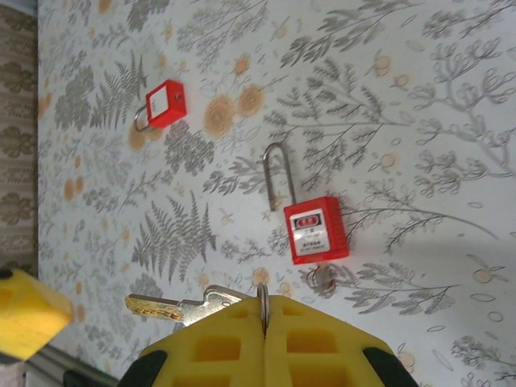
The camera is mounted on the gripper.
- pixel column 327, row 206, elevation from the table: 20 mm
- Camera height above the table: 225 mm
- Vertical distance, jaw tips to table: 149 mm
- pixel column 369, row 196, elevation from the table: 0 mm
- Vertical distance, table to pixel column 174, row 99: 15 mm
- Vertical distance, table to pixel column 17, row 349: 169 mm
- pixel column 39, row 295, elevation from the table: 167 mm
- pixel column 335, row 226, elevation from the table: 17 mm
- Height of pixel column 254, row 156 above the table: 0 mm
